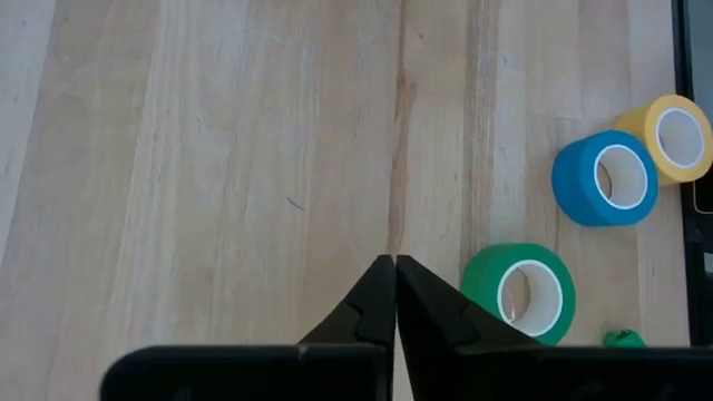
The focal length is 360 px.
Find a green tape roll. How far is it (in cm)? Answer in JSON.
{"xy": [543, 322], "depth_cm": 20.9}
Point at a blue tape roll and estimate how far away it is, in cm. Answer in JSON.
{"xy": [609, 148], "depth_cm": 23.3}
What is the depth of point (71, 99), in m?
0.18
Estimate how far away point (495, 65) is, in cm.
24.6
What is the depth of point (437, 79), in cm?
23.4
